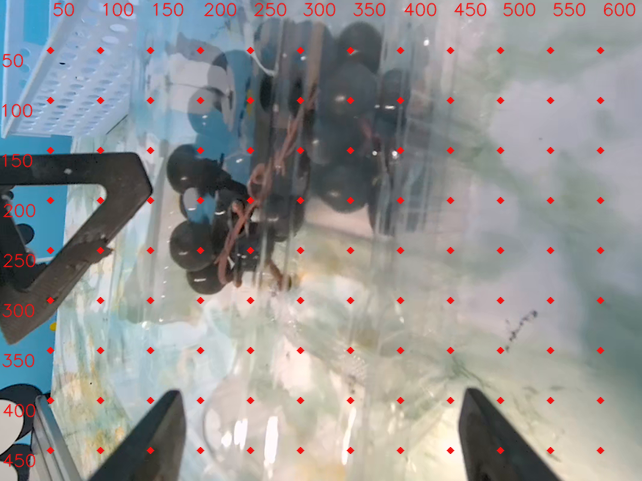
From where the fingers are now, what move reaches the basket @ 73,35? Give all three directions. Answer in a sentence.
13.9 cm to the left, 5.6 cm up and 17.8 cm forward to get there.
